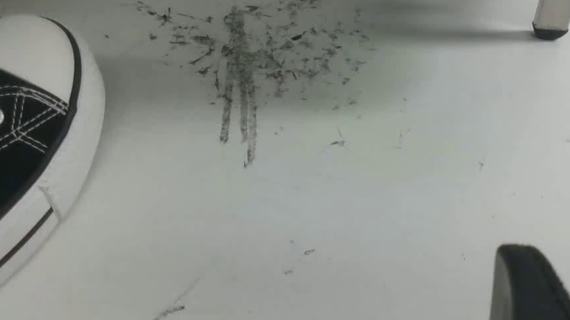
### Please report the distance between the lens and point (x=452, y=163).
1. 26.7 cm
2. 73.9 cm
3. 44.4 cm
1

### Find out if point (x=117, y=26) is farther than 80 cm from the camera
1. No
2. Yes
1

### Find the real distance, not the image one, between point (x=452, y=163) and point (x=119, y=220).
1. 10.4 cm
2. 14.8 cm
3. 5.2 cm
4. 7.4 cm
2

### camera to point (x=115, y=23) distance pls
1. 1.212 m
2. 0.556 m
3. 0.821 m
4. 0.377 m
4

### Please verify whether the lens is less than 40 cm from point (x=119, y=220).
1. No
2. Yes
2

